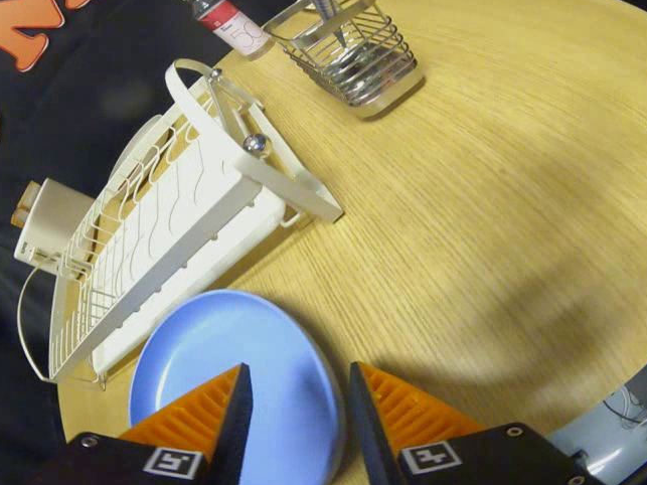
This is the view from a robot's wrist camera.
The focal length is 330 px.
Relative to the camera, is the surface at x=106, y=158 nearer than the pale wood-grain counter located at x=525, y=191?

No.

